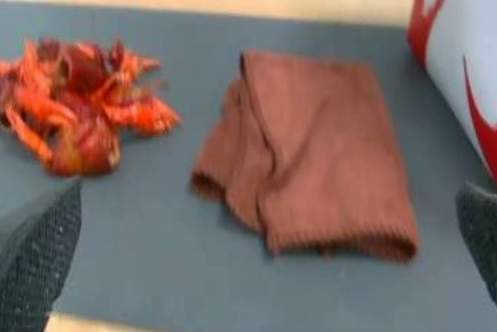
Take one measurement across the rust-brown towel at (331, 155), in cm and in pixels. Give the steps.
True span: about 13.5 cm
Edge pixels: (203, 147), (402, 160)
Apparent span = sqrt((402 - 203)^2 + (160 - 147)^2) = 199 px
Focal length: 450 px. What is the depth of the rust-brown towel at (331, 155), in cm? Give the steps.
Depth = focal length * true span / apparent span = 450 * 13.5 / 199 = 30.5 cm
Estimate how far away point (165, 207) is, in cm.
29.2
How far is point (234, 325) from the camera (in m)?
0.228
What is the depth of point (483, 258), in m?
0.112
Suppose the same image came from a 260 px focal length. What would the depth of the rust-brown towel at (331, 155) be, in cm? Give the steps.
Depth = focal length * true span / apparent span = 260 * 13.5 / 199 = 17.6 cm
